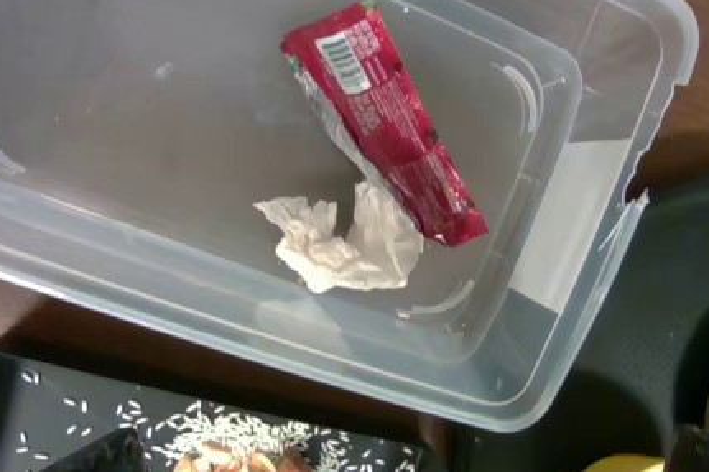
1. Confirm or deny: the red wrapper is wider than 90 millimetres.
no
